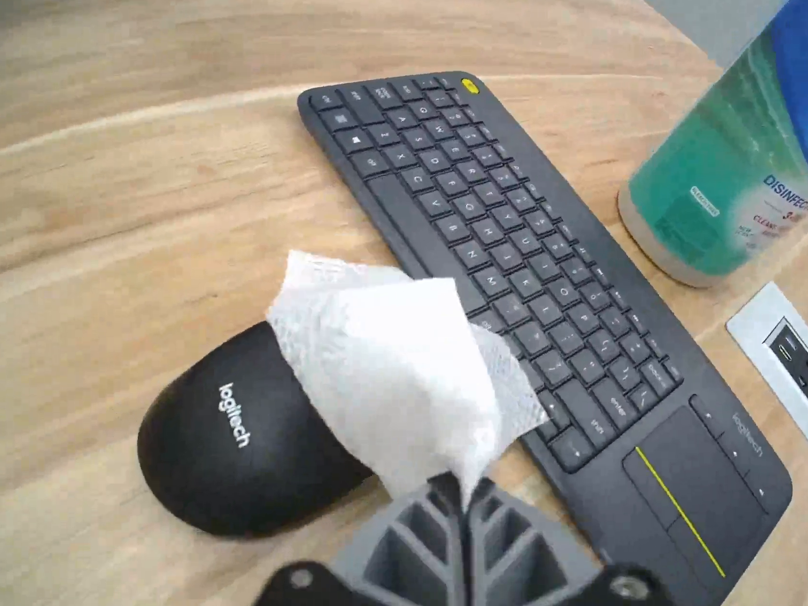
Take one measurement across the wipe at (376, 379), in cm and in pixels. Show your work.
Actual size ≈ 5.0 cm
Opposite edges: (325, 422), (461, 308)
Size in the image = √((461 - 325)² + (422 - 308)²) = 177 px
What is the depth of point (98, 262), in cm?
17.9
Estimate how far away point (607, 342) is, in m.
0.245
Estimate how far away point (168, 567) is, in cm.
14.2
